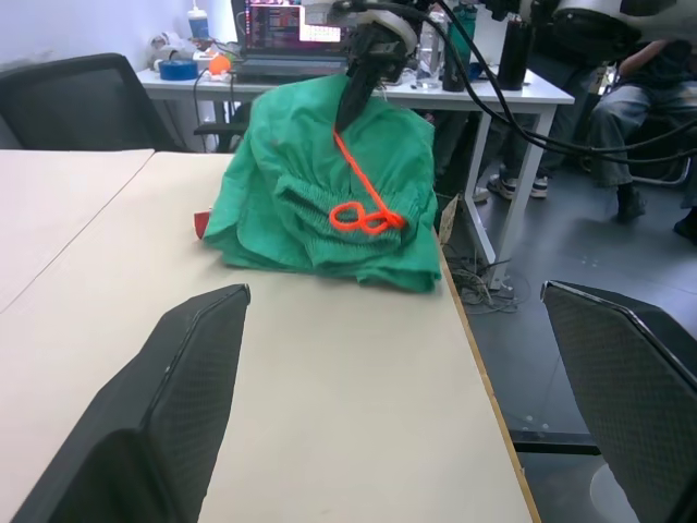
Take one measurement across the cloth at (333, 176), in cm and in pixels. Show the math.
True size ≈ 21.3 cm
Endpoints: (231, 162), (432, 191)
Apparent size = √((432 − 231)² + (191 − 162)²) = 203 px
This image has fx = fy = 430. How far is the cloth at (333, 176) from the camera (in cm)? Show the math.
Distance from the camera = focal length × true size / apparent size = 430 × 21.3 / 203 = 45.1 cm
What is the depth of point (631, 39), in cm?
33.1
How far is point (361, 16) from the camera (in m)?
0.412
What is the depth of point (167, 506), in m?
0.061
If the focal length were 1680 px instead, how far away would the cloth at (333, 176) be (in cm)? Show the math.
Distance from the camera = focal length × true size / apparent size = 1680 × 21.3 / 203 = 176.3 cm
